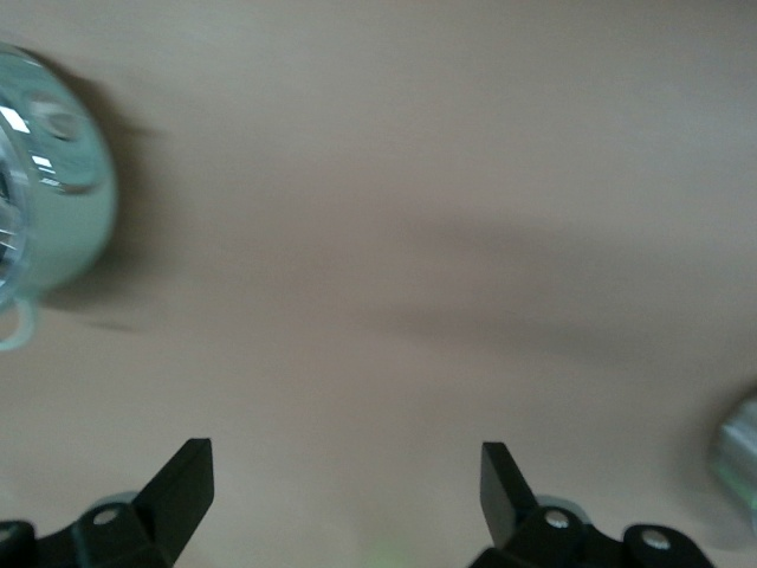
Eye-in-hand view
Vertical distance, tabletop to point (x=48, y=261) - 9.1 cm
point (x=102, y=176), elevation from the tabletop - 4.2 cm
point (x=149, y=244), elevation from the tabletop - 0.0 cm
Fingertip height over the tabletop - 34.3 cm
